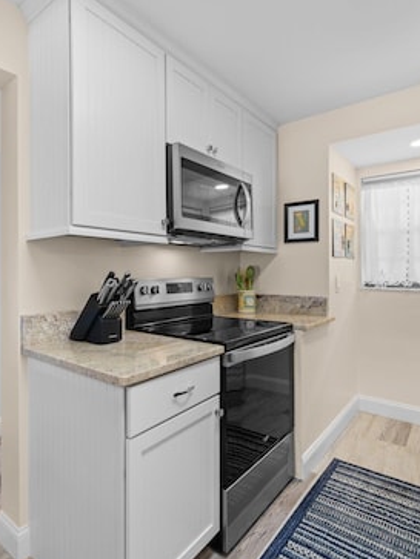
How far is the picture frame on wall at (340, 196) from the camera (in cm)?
281.1
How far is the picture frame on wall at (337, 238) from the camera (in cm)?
277.1
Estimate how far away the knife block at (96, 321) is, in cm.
173.2
